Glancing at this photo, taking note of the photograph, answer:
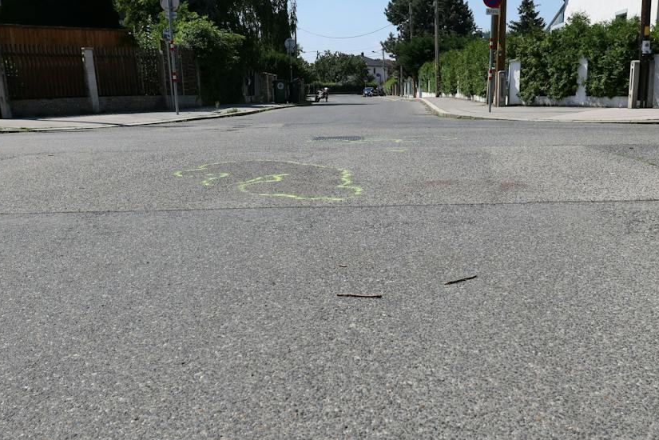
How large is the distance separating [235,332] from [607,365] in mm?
1618

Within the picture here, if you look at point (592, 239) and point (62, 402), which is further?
point (592, 239)

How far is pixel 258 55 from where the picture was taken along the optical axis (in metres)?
39.6

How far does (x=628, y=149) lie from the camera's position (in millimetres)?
9596

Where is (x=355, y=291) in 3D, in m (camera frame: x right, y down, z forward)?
(0.15, 0.39, 3.70)

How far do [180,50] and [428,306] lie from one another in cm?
2547

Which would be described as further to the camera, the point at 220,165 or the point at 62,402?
the point at 220,165

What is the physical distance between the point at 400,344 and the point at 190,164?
20.9 feet

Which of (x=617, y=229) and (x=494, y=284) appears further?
(x=617, y=229)

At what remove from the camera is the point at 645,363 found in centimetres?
264

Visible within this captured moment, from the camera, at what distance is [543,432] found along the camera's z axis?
2.16 metres

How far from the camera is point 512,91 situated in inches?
1002

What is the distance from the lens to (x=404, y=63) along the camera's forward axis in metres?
74.4

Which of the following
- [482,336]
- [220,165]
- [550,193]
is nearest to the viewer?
[482,336]

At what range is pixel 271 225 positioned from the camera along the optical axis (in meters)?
5.40

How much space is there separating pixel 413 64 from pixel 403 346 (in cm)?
6990

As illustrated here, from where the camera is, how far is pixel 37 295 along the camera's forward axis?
3814 mm

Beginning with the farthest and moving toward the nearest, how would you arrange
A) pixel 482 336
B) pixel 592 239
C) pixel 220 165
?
pixel 220 165
pixel 592 239
pixel 482 336

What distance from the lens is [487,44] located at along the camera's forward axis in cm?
3074

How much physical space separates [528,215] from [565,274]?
164 cm

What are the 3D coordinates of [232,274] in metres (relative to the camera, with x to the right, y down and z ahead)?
(-0.56, 0.33, 4.09)

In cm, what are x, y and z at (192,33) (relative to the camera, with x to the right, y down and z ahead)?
(-531, -727, 2818)

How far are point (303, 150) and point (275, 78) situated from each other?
3768cm
